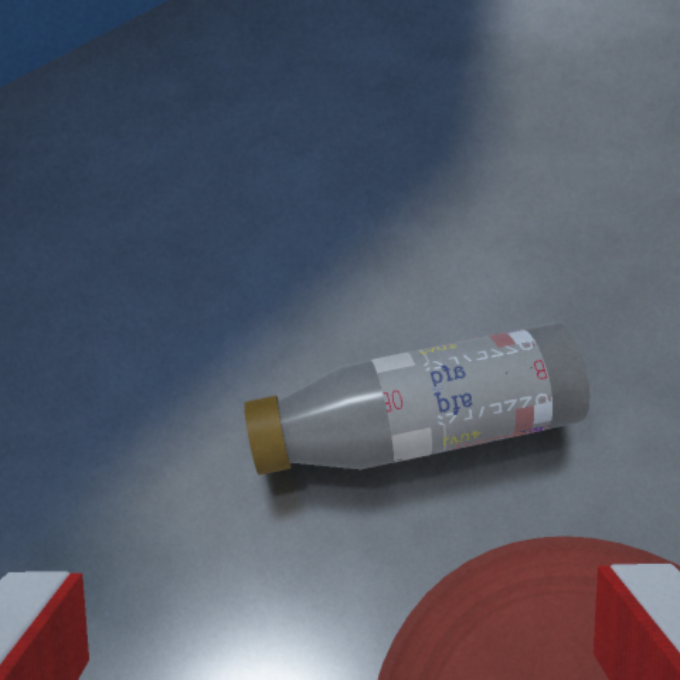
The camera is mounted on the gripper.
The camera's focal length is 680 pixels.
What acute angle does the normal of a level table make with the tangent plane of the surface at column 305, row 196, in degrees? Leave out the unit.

90

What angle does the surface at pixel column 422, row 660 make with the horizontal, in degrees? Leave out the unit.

32

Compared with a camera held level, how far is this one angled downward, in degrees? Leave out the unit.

51

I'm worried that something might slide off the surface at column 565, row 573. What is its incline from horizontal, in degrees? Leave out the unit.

32

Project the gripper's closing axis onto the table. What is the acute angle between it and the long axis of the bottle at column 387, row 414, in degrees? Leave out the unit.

11

